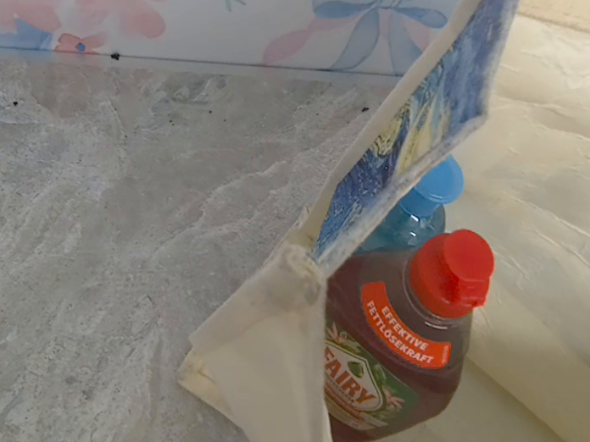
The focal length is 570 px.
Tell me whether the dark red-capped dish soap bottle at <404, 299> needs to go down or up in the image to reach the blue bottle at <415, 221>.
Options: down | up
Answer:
up
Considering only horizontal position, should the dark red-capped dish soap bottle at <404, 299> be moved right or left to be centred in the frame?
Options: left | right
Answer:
left
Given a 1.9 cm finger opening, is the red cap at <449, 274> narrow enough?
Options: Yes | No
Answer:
No
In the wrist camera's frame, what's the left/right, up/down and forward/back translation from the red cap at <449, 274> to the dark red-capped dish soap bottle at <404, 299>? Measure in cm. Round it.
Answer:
1 cm left; 1 cm down; 2 cm forward.
